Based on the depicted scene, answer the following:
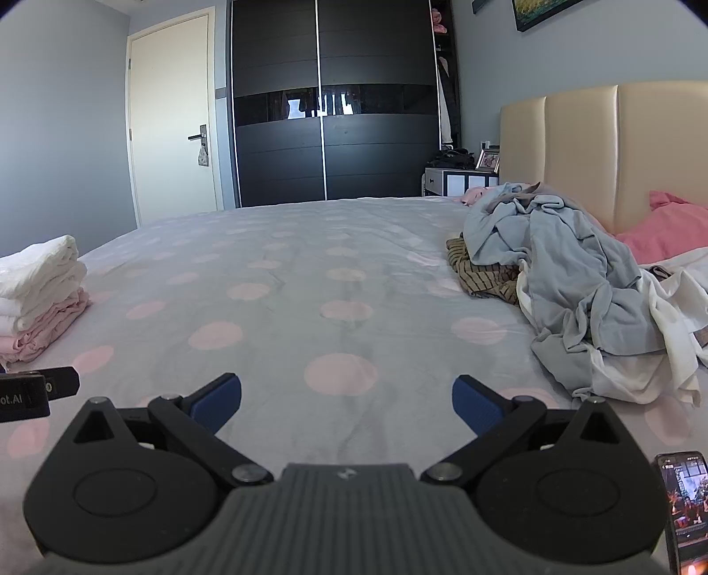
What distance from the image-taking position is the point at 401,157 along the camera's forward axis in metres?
2.370

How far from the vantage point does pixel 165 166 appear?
2317 millimetres

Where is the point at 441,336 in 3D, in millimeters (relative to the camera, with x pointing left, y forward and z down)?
(-112, 386, 45)

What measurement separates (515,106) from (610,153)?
2.410 ft

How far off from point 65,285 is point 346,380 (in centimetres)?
51.1

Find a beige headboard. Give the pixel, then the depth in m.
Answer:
(598, 151), 0.816 m

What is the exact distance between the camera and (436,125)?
227.2 cm

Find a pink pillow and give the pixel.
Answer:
[664,226]

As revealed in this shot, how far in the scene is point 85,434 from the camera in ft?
0.199

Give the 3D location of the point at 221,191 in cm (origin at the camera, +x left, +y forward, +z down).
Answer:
(101.1, 243.4, -85.5)

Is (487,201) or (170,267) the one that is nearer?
(487,201)

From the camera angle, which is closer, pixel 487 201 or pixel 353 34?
pixel 487 201

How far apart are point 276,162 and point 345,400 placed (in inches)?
96.85

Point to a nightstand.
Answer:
(460,182)

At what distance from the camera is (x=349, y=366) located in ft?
1.116

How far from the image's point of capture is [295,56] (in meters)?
2.047

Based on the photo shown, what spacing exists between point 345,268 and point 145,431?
570 millimetres

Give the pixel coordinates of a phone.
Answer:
(684, 509)

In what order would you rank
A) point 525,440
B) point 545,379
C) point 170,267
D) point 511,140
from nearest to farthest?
point 525,440, point 545,379, point 170,267, point 511,140

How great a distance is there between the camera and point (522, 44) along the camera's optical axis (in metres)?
1.182

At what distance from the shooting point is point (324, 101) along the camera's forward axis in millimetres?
2211
